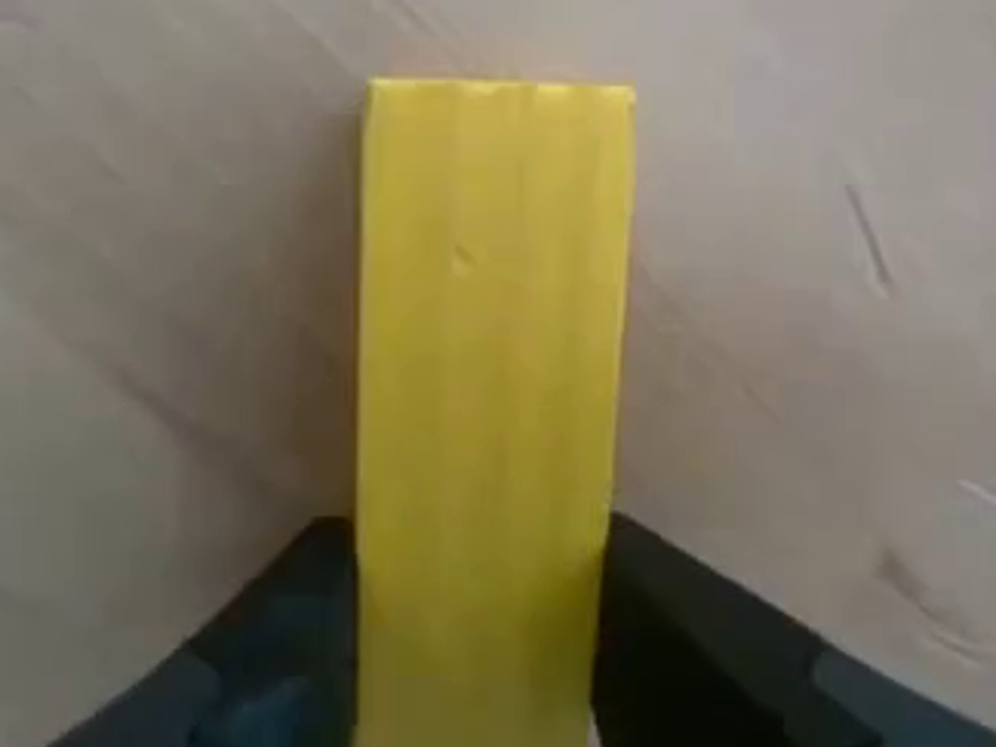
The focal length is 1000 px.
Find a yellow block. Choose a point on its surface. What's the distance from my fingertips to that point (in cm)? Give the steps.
Where the fingertips would meet: at (490, 564), depth ≈ 10.9 cm
Yellow block: at (496, 158), depth ≈ 8.4 cm
Forward = object depth − fingertip depth = 8.4 − 10.9 = -2.5 cm
Right of the fingertips ≈ -0.2 cm
Down from the fingertips ≈ -3.8 cm
Straight-line distance = √(forward² + right² + down²) = √((-2.5)² + (-0.2)² + (-3.8)²) = 4.6 cm
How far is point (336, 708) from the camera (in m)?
0.078
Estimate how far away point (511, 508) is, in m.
0.090
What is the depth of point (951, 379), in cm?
9.7
